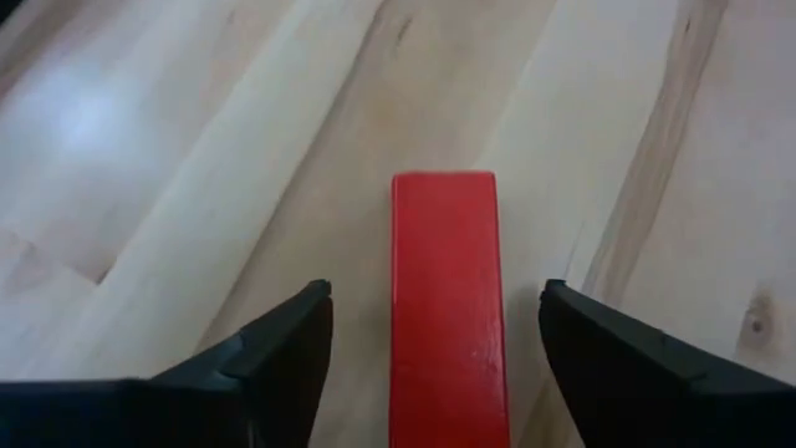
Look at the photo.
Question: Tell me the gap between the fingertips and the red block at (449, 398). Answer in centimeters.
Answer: 2.6 cm

